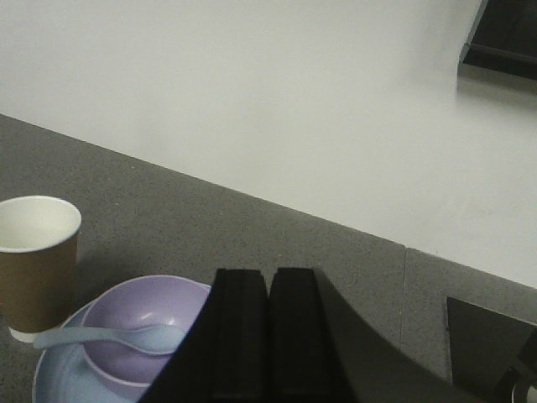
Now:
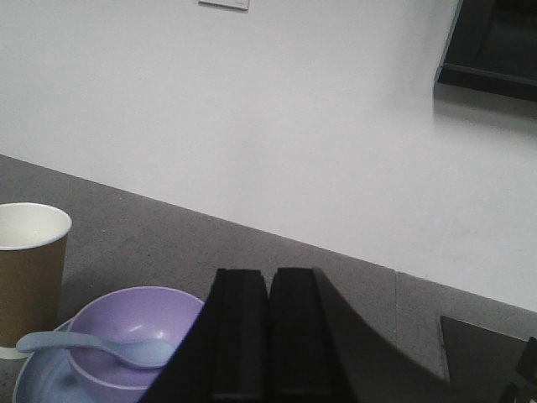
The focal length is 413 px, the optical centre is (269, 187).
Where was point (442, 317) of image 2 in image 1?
[449, 298]
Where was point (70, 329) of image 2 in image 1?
[84, 322]
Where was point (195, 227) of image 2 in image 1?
[207, 200]
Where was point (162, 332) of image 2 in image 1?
[173, 319]
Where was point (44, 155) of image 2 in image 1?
[56, 120]
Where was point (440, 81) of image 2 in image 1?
[466, 61]
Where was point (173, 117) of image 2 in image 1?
[182, 86]
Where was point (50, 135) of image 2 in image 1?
[61, 100]
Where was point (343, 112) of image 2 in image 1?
[359, 86]
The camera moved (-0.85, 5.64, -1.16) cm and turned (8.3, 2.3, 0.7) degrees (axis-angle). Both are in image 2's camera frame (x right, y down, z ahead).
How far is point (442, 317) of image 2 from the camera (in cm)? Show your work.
Match in image 1: (449, 298)
Lens distortion: small
With the camera's turn undone = (449, 298) rotated by (-8.3, -2.3, -0.7) degrees = (440, 360)
Shift in y = 360 - 317 = 43 px
Pixels from centre = 360 - 187 = 173 px
Depth = (focal length · move down - pixels from centre · move ahead) / shift = (413 · 5.64 - 173 · (-1.16)) / 43 = (2329.32 - (-200.68)) / 43 = 2530 / 43 = 58.8 cm
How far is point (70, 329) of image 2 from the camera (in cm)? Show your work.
Match in image 1: (84, 322)
Lens distortion: small
With the camera's turn undone = (84, 322) rotated by (-8.3, -2.3, -0.7) degrees = (54, 398)
Shift in y = 398 - 329 = 69 px
Pixels from centre = 398 - 187 = 211 px
Depth = (focal length · move down - pixels from centre · move ahead) / shift = (413 · 5.64 - 211 · (-1.16)) / 69 = (2329.32 - (-244.76)) / 69 = 2574.08 / 69 = 37.3 cm
